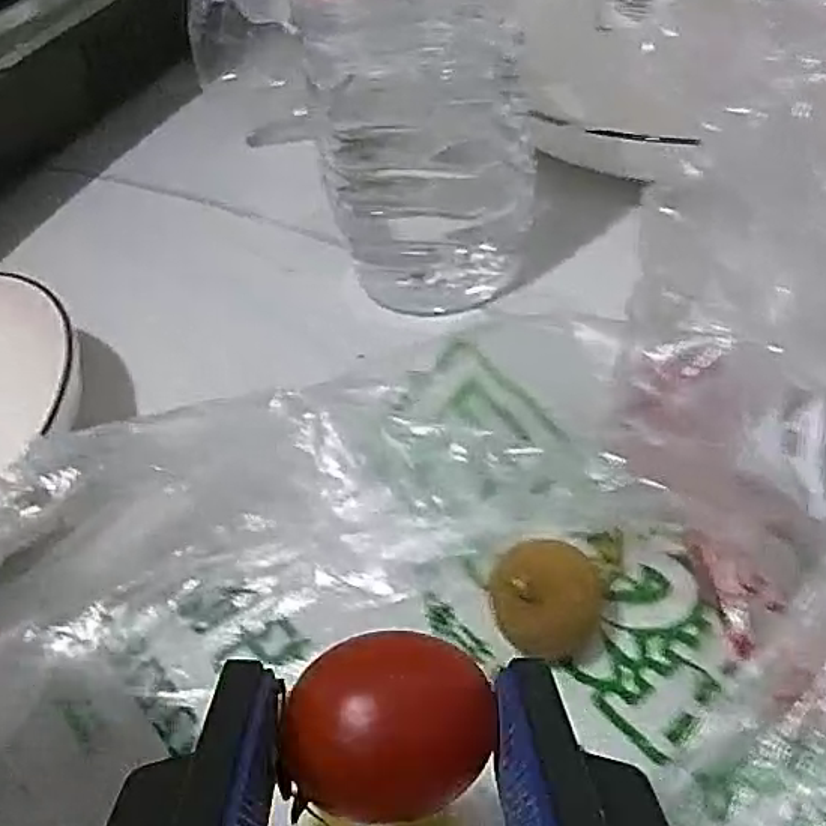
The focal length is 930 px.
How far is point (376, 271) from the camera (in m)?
0.30
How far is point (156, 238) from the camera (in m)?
0.37
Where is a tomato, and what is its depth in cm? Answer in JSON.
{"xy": [391, 723], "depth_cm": 10.8}
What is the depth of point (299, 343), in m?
0.30
